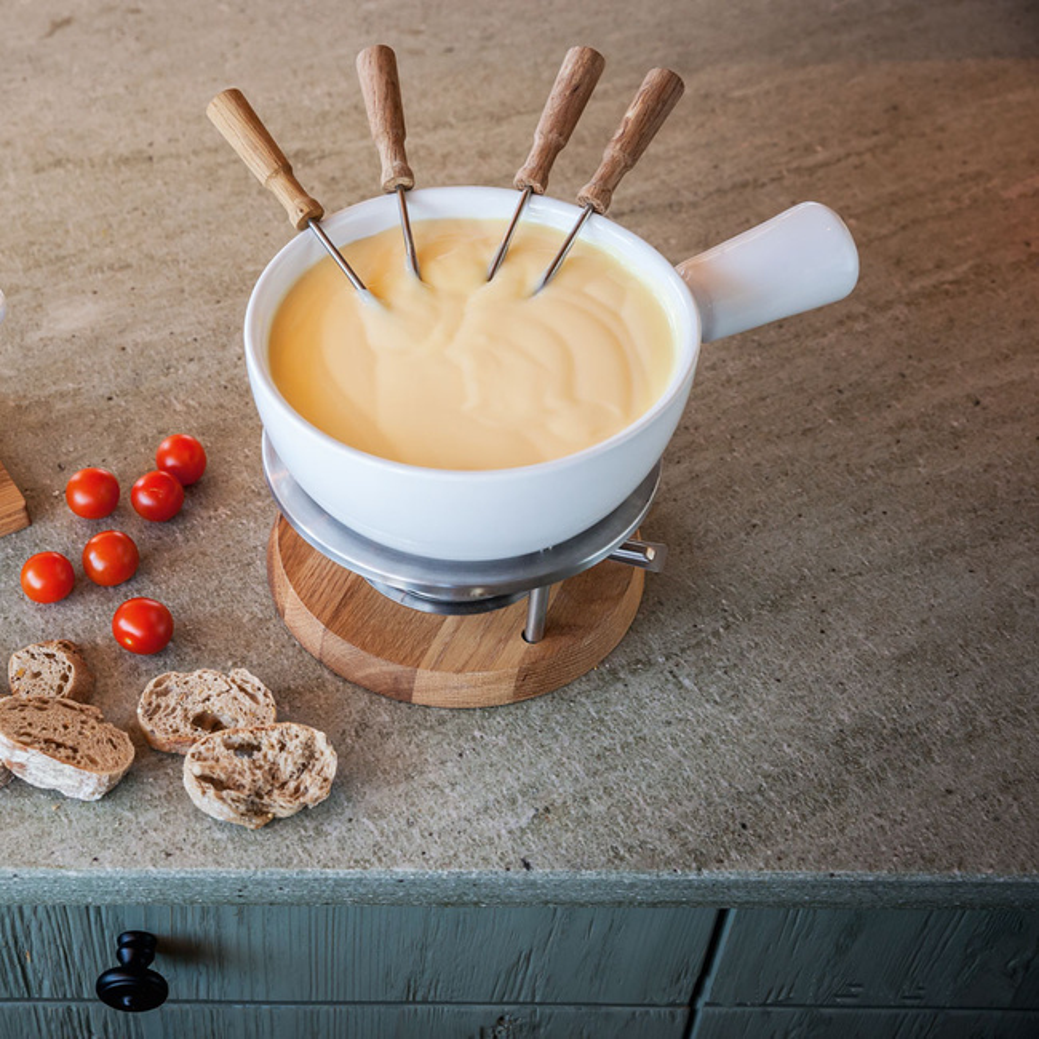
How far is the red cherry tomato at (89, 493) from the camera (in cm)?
90.4
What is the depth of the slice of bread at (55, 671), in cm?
79.9
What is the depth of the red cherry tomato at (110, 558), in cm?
86.5
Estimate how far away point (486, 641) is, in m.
0.83
